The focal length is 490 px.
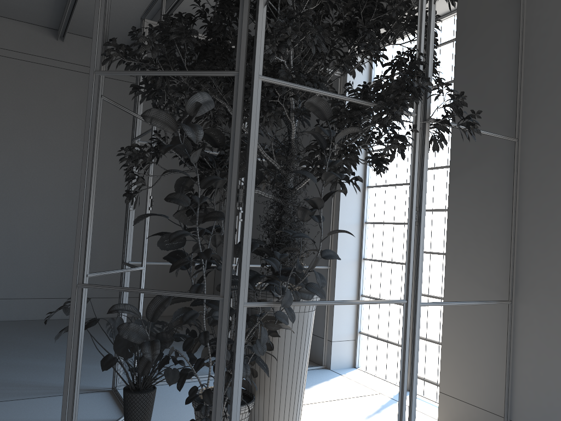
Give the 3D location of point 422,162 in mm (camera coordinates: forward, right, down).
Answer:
(2956, 865, -292)

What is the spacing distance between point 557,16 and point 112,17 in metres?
5.62

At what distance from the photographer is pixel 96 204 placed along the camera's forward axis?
7.56 meters

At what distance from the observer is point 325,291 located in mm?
5637

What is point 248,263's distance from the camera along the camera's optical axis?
93.1 inches

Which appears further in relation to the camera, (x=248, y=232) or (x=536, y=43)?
(x=536, y=43)

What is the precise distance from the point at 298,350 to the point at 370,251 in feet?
8.02

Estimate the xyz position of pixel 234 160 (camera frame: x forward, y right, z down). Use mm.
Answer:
(2350, -224, -240)

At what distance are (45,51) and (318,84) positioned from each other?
5.70 m

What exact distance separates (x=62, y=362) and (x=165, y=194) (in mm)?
3561

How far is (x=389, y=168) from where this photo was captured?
5406mm

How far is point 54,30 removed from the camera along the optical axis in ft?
23.9

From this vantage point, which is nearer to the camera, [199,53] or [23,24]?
[199,53]

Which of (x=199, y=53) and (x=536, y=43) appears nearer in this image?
(x=199, y=53)

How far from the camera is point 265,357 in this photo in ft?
10.9

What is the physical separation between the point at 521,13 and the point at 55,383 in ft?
16.1

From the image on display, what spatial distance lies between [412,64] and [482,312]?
1895mm

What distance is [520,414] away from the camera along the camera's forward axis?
3270 mm

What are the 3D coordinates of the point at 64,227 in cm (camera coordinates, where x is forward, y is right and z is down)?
(733, -326, 25)

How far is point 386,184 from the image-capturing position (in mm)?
5412

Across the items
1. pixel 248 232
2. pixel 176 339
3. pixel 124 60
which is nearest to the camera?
pixel 248 232

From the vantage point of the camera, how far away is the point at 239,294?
2.33 meters

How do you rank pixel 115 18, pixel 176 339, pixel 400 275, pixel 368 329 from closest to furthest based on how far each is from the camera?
pixel 176 339, pixel 400 275, pixel 368 329, pixel 115 18
